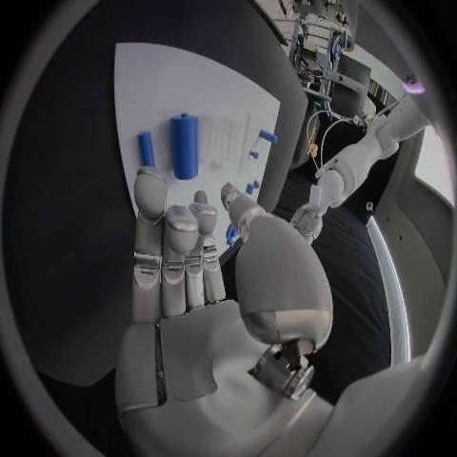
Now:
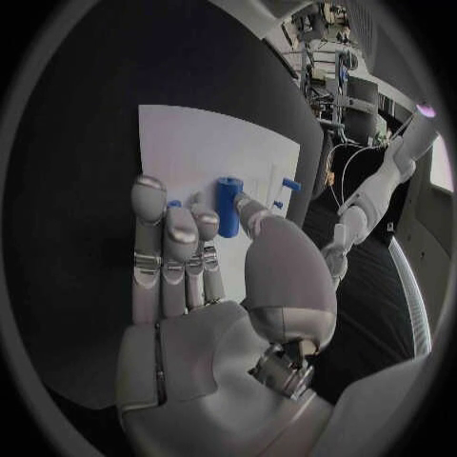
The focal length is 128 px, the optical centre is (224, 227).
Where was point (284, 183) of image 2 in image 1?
[261, 134]
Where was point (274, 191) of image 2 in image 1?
[250, 141]
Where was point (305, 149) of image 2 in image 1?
[285, 107]
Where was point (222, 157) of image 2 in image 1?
[195, 95]
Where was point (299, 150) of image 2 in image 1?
[279, 107]
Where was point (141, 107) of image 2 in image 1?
[118, 45]
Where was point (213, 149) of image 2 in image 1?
[187, 85]
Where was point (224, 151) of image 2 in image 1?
[197, 90]
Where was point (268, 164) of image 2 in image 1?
[245, 111]
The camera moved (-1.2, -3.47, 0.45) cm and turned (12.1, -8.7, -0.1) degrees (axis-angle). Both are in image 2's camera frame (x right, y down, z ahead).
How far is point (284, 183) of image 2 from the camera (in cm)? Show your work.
Same point in image 1: (261, 134)
Lens distortion: too large to triangulate
Depth by eye ≈ 27.3 cm
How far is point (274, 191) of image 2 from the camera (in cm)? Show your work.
Same point in image 1: (250, 141)
Lens distortion: too large to triangulate
Depth by eye ≈ 27.3 cm
